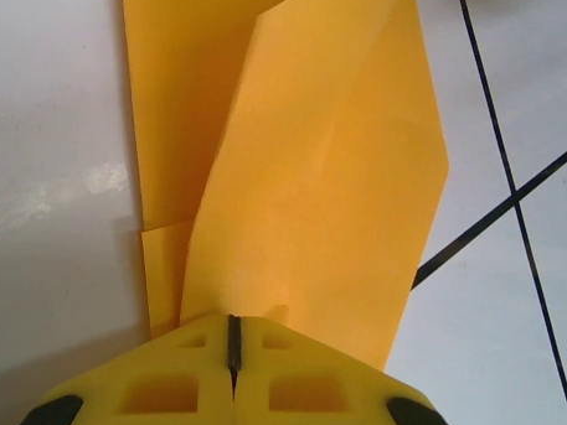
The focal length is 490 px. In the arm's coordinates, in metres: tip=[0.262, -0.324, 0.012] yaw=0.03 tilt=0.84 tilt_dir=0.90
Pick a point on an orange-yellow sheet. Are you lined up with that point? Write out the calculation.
Orange-yellow sheet: pixel (292, 145)
Spot straight below the gripper: (221, 338)
Offset right in the image ≈ 0.011 m
Offset up in the image ≈ 0.039 m
Image right, in the arm's axes = (cos(yaw), sin(yaw)) = (cos(0.03), sin(0.03)) = (1.000, 0.030)
Image up, in the arm's axes = (-sin(yaw), cos(yaw)) = (-0.030, 1.000)
Move = offset right × image right + offset up × image up = 0.011 × (1.000, 0.030) + 0.039 × (-0.030, 1.000) = (0.010, 0.039) m
Goal = tip + move = (0.262, -0.324) + (0.010, 0.039) = (0.272, -0.285) m
Length of the move = √(0.010² + 0.039²) = 0.040 m
Lined up (within 0.02 m)? 0.040 ≥ 0.02, so no
